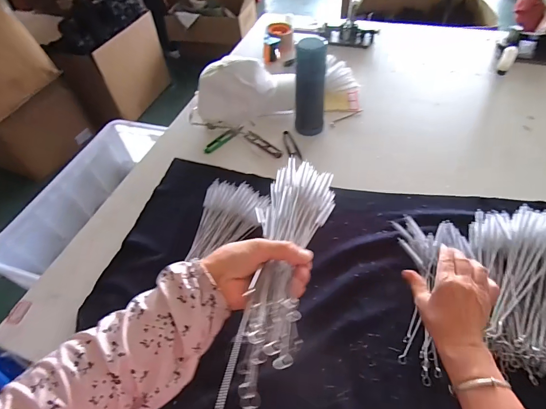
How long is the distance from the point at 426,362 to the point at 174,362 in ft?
1.095

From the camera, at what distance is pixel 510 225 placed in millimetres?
525

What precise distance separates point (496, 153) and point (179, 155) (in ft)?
2.207

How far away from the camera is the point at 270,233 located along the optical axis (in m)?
0.378

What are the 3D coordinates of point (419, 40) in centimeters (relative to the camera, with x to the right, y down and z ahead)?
(42.9, -48.2, 97.6)

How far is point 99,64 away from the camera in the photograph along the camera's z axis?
154.0 centimetres

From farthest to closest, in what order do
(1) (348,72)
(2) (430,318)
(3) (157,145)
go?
(1) (348,72)
(3) (157,145)
(2) (430,318)

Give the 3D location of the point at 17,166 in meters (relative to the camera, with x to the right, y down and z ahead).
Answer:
(-1.089, -0.164, 1.427)

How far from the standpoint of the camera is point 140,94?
1827mm

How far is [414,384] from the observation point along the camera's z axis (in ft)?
1.409

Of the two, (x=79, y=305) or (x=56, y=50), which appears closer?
(x=79, y=305)

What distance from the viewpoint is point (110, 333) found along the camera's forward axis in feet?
0.944

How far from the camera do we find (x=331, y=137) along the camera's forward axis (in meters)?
0.743

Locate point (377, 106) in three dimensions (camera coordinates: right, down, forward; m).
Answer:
(0.255, -0.241, 0.812)

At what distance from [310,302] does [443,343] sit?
0.181 m

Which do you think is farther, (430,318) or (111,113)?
(111,113)

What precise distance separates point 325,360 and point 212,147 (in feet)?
1.598

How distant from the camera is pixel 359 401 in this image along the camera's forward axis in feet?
1.381

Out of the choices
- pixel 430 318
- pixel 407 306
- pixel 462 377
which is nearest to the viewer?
pixel 462 377

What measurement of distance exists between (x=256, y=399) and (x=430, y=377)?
29.2cm

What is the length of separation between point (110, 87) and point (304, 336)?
1605 millimetres

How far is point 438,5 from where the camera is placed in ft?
4.850

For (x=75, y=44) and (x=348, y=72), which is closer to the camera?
(x=348, y=72)
